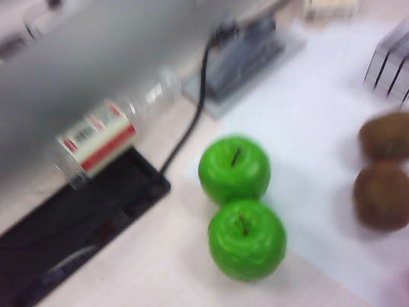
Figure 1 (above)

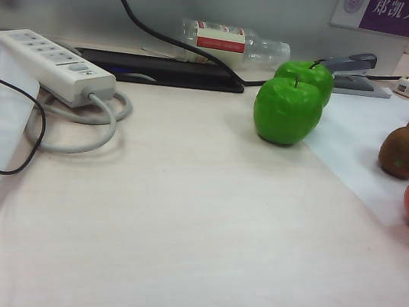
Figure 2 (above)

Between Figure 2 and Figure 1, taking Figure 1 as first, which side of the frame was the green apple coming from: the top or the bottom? the bottom
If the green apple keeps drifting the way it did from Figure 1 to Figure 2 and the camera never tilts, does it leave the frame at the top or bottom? top
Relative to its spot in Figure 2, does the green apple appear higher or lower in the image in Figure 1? lower
